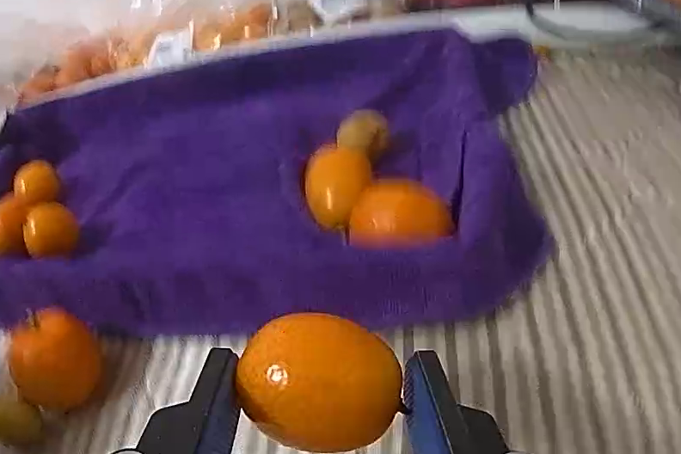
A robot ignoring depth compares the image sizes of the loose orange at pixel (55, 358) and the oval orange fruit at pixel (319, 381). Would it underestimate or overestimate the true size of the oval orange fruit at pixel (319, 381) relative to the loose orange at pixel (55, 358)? overestimate
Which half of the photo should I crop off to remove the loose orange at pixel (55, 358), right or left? left
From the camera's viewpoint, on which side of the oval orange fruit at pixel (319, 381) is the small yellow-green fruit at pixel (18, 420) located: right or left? left
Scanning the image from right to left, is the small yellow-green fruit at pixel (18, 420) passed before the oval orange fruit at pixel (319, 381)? no
